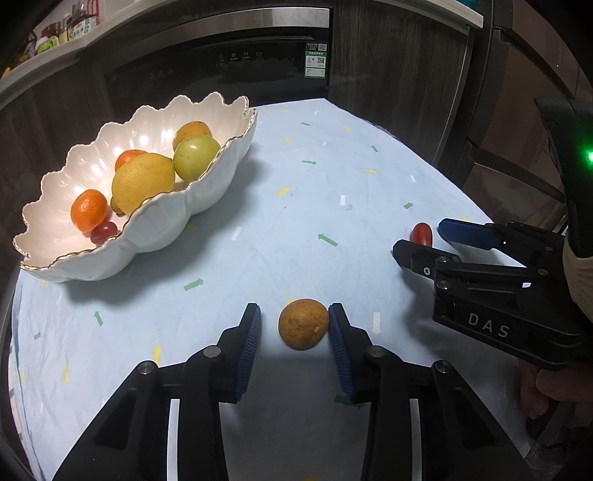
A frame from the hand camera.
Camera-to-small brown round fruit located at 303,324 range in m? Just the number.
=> 0.107
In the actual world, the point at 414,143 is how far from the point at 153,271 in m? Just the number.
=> 0.605
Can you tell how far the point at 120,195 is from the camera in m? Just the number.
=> 0.140
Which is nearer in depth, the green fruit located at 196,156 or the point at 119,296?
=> point at 119,296
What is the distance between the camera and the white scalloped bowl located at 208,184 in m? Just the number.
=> 0.132
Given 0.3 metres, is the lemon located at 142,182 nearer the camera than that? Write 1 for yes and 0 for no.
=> 1
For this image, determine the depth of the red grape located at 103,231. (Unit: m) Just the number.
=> 0.147
